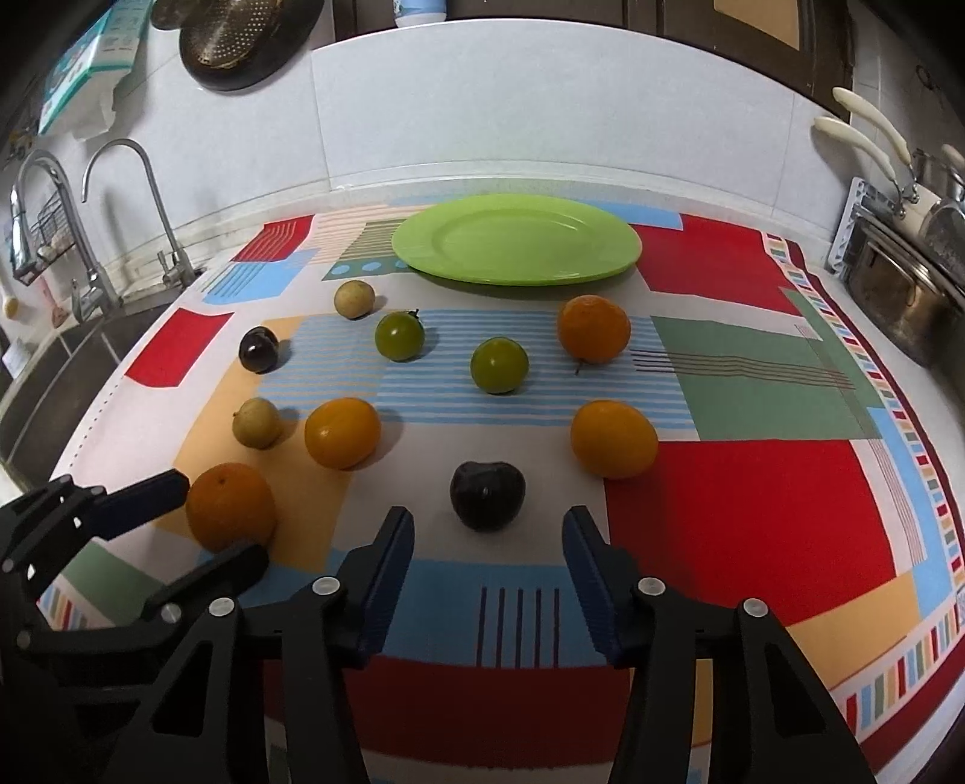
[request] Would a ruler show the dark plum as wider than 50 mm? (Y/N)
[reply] N
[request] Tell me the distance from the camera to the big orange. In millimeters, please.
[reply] 114 mm
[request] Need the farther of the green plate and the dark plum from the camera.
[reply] The green plate
